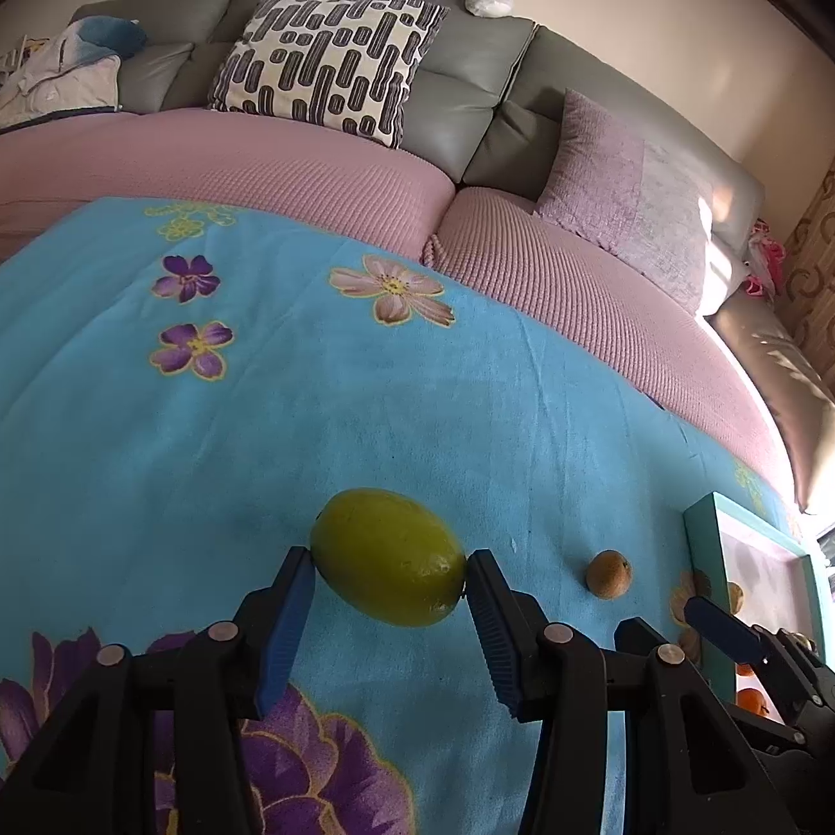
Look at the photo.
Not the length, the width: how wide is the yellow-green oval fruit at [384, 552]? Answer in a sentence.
The yellow-green oval fruit at [384, 552] is approximately 47 millimetres in width.
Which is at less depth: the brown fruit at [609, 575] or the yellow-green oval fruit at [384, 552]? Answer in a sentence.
Weighing the brown fruit at [609, 575] against the yellow-green oval fruit at [384, 552] for camera distance, the nearer is the yellow-green oval fruit.
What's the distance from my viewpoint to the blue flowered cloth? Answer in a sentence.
The range from the camera to the blue flowered cloth is 131 millimetres.
